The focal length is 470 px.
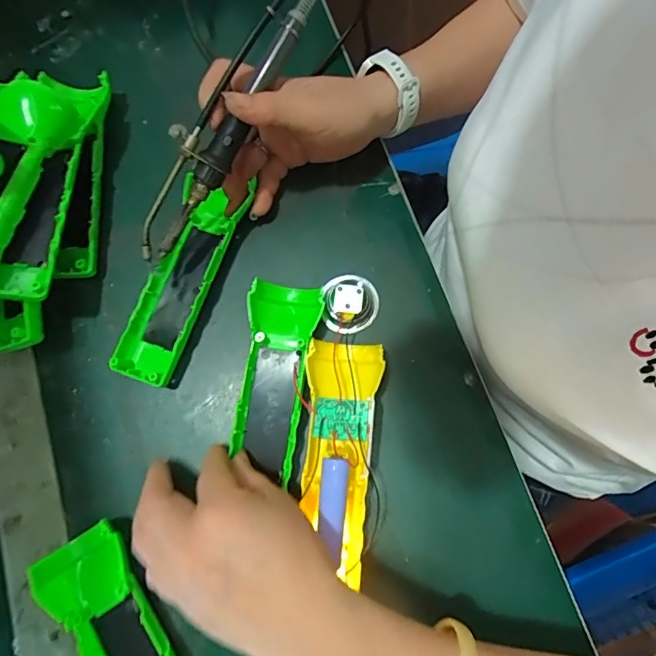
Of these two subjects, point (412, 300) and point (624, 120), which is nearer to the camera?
point (624, 120)

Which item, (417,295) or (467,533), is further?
(417,295)

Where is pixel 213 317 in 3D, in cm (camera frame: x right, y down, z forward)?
(-8.3, -0.8, 34.8)

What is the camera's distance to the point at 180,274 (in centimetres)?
35.1

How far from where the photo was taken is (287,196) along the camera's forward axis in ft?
1.210

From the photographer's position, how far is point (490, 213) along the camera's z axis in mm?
257

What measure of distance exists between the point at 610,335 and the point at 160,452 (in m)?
0.289

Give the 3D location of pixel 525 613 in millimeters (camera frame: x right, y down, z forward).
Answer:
(128, 184, 304)

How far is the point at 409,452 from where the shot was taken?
326mm

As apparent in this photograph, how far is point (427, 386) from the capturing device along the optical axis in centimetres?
33.5

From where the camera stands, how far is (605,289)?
203mm

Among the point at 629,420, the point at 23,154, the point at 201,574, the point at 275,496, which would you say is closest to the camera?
the point at 629,420

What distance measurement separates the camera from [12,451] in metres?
0.336

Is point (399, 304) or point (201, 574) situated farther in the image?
point (399, 304)

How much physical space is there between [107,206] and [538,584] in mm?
412

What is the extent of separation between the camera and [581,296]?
0.700ft

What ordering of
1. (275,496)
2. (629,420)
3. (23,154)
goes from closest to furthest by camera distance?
(629,420) → (275,496) → (23,154)

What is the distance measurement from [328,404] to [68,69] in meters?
0.359

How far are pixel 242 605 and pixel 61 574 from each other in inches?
5.76

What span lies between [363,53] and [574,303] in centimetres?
31.6

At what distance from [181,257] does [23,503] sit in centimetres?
19.3

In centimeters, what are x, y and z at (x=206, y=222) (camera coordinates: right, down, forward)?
(-9.2, -8.1, 35.6)

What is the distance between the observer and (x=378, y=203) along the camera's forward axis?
36.8 cm
